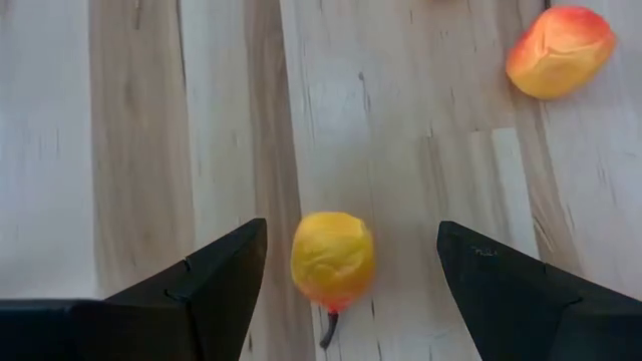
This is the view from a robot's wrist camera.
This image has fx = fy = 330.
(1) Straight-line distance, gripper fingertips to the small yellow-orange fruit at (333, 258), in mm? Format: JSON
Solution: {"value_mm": 11}
